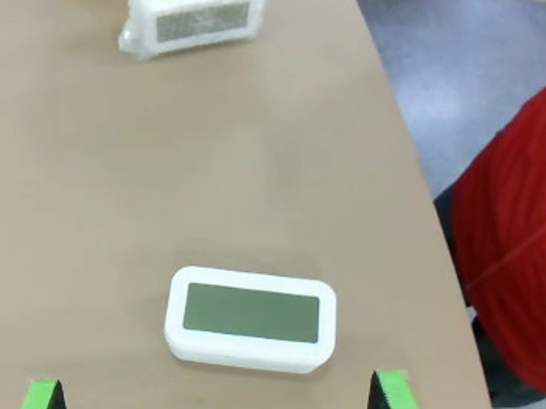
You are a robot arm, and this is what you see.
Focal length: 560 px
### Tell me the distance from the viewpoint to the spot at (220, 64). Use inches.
Its depth is about 25.3 in.

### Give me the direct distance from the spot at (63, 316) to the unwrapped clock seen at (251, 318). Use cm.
About 16.9 cm, straight-line.

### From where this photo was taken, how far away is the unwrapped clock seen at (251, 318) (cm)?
Estimated at 44.4 cm.

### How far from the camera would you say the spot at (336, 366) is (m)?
About 0.480 m.

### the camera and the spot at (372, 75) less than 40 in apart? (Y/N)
Y

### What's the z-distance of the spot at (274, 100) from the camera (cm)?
Around 62.3 cm.

